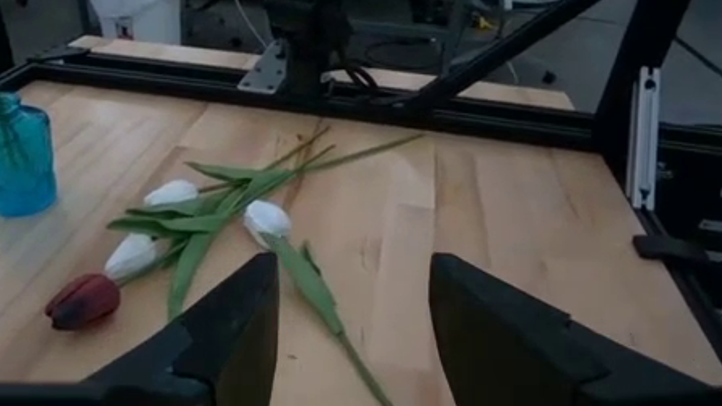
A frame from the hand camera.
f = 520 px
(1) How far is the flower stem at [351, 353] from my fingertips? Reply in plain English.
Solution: The fingertips are 263 millimeters from the flower stem at [351, 353].
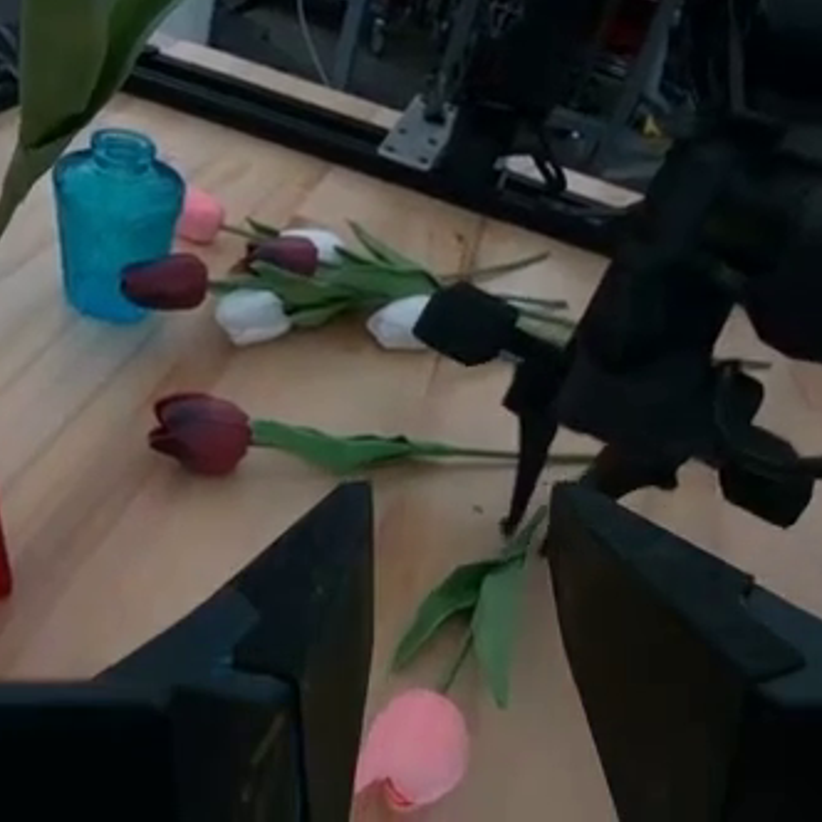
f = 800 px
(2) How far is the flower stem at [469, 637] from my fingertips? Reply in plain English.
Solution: The fingertips are 270 millimeters from the flower stem at [469, 637].
